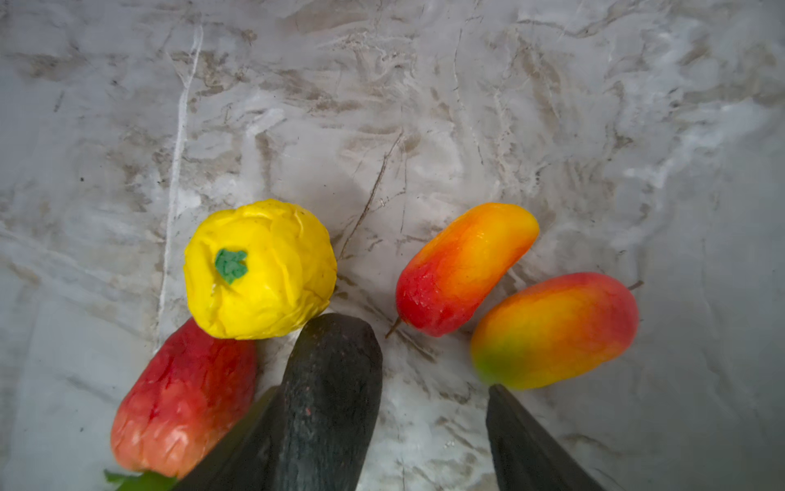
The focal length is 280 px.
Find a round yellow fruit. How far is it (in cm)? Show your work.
Pixel: (260, 268)
Opposite edges: (243, 206), (275, 336)
Apparent span = √((275 − 243)² + (336 − 206)²) = 134 px
Real span ≈ 5.7 cm
Distance = focal length × real span / apparent span = 280 × 5.7 / 134 = 11.9 cm
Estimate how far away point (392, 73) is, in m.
0.20
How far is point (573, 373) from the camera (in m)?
0.12
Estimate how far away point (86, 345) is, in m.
0.17
